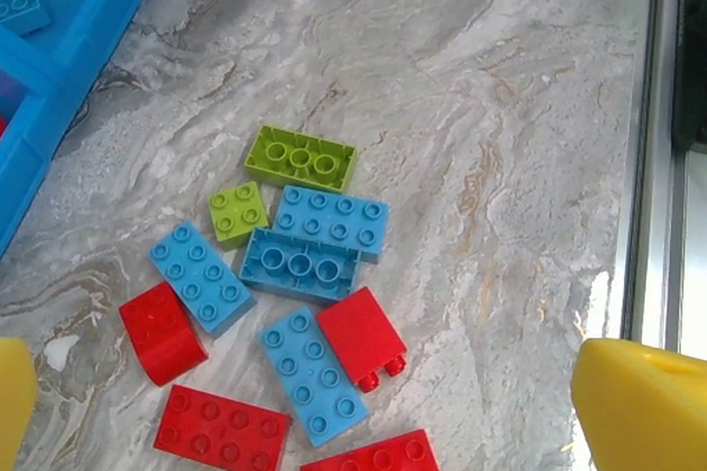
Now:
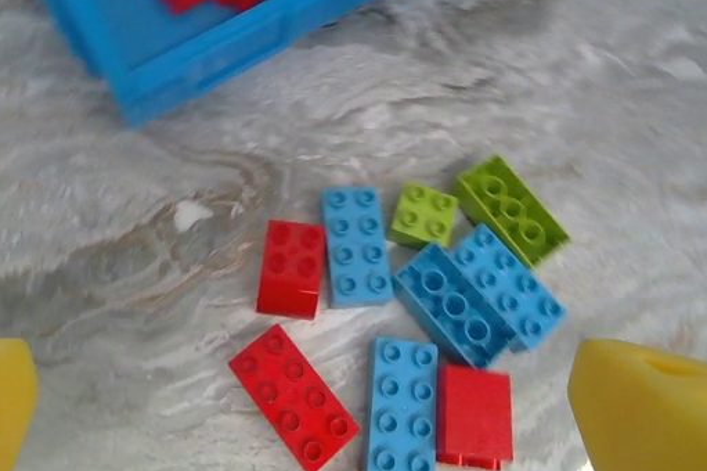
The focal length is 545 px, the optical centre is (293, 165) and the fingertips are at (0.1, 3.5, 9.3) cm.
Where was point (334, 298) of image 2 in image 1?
[206, 330]
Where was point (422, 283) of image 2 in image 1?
[266, 266]
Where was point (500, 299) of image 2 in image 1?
[331, 234]
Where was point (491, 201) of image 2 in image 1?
[283, 163]
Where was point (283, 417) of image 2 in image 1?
[224, 454]
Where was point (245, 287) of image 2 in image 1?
[139, 374]
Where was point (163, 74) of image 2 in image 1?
out of view
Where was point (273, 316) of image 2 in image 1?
[174, 380]
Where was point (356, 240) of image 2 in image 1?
[194, 272]
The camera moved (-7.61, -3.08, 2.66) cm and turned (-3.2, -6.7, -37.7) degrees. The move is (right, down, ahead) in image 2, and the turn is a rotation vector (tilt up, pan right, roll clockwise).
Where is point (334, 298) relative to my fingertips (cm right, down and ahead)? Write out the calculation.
Match in image 1: (206, 330)
Lens distortion: small
Corrected for the turn = (206, 330) rotated by (3.2, 6.7, 37.7) degrees = (197, 232)
Parallax in x = 197 - 334 = -137 px
Pixels from centre = 197 - 293 = -96 px
Depth = (focal length × move right - pixels from centre × move ahead) / parallax = (545 × (-7.61) - (-96) × 2.66) / (-137) = (-4147.45 - (-255.36)) / (-137) = -3892.09 / (-137) = 28.4 cm
Right of the camera = (x - centre x) × depth / focal length = (334 - 293) × 28.4 / 545 = 2.1 cm
Down from the camera = (y - centre y) × depth / focal length = (298 - 165) × 28.4 / 545 = 6.9 cm
Offset = (right, down, depth) - fingertips = (2.1, 6.9, 28.4) - (0.1, 3.5, 9.3) = (2.0, 3.4, 19.1) cm
Between the fingers? no
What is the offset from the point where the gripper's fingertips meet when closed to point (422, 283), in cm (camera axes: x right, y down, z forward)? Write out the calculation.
Match in image 1: (266, 266)
Lens distortion: small
Corrected for the turn = (266, 266) rotated by (3.2, 6.7, 37.7) degrees = (279, 220)
Parallax in x = 279 - 422 = -143 px
Pixels from centre = 279 - 293 = -14 px
Depth = (focal length × move right - pixels from centre × move ahead) / parallax = (545 × (-7.61) - (-14) × 2.66) / (-143) = (-4147.45 - (-37.24)) / (-143) = -4110.21 / (-143) = 28.7 cm
Right of the camera = (x - centre x) × depth / focal length = (422 - 293) × 28.7 / 545 = 6.8 cm
Down from the camera = (y - centre y) × depth / focal length = (283 - 165) × 28.7 / 545 = 6.2 cm
Offset = (right, down, depth) - fingertips = (6.8, 6.2, 28.7) - (0.1, 3.5, 9.3) = (6.7, 2.7, 19.4) cm
Between the fingers? no
